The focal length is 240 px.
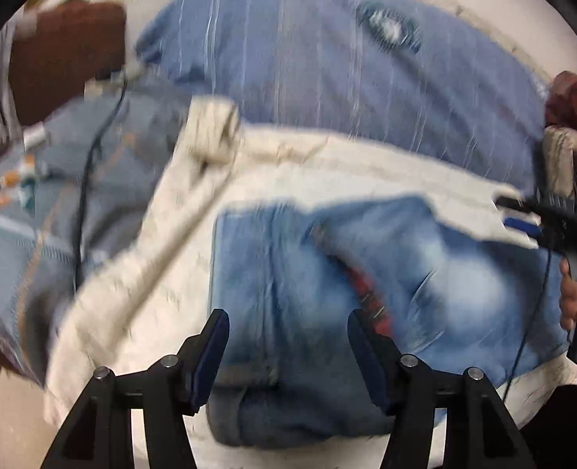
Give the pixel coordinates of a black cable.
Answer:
[85, 183]

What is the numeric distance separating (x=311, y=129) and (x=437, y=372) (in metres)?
0.450

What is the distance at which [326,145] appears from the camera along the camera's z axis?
40.3cm

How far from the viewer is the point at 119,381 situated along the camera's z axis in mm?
57

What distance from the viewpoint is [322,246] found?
19.6cm

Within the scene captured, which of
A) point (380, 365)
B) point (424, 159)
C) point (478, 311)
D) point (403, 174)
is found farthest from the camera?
point (424, 159)

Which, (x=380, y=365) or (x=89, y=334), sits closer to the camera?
(x=380, y=365)

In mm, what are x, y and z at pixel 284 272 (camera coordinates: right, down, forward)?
(-3, 28, 179)

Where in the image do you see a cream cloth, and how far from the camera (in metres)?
(137, 296), 0.182 metres

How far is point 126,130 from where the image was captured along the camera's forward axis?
0.240 m

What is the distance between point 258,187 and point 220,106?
154 mm

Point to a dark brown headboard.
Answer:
[66,47]

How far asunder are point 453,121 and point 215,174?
526 mm

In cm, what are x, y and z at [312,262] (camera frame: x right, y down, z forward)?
(1.9, 2.2, 18.6)

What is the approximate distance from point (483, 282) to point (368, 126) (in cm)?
36.1

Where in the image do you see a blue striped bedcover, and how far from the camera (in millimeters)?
(326, 79), 399 millimeters

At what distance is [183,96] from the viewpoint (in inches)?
14.74

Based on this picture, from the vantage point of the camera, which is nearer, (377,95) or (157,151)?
(157,151)

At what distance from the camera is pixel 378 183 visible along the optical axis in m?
0.351

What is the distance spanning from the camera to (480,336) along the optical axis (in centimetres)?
15.8

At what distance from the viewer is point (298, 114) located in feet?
1.397
